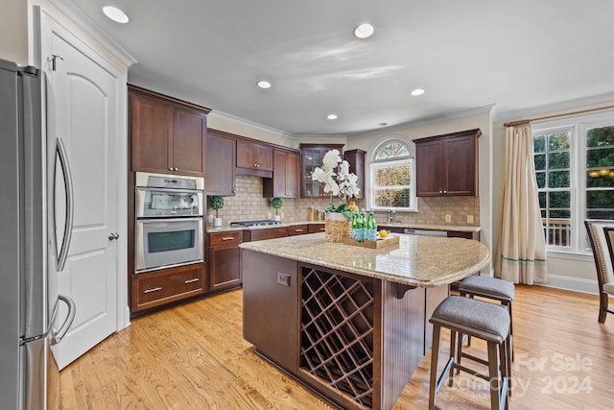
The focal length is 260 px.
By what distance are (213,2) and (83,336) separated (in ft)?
9.09

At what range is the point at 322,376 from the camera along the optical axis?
66.9 inches

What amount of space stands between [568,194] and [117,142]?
5776 mm

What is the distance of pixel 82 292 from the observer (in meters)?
2.09

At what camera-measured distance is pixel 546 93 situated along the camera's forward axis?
3.32m

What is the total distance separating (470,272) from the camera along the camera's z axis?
51.4 inches

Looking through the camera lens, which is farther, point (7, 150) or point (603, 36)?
point (603, 36)

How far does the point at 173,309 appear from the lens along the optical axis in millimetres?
3025

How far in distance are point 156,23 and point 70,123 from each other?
1025 mm

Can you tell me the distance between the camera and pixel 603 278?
2582 mm

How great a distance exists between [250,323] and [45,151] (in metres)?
1.72

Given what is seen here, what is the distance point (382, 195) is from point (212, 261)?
3.38 metres

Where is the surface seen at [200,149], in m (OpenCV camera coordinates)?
(-1.35, -0.71, 3.27)

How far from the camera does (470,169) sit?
380 centimetres

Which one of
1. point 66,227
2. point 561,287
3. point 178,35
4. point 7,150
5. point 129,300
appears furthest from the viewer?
point 561,287

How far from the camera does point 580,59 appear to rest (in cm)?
254

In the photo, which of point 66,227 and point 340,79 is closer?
point 66,227

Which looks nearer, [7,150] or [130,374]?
[7,150]

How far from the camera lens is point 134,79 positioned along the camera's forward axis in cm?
297

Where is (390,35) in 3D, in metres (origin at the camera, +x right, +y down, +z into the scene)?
(0.70, -1.42, 2.14)

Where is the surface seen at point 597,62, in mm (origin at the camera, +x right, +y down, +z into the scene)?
(2957, -1447, 2611)

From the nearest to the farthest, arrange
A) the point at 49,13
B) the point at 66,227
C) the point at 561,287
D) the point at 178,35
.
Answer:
the point at 66,227
the point at 49,13
the point at 178,35
the point at 561,287

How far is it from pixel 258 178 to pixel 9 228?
3943 millimetres
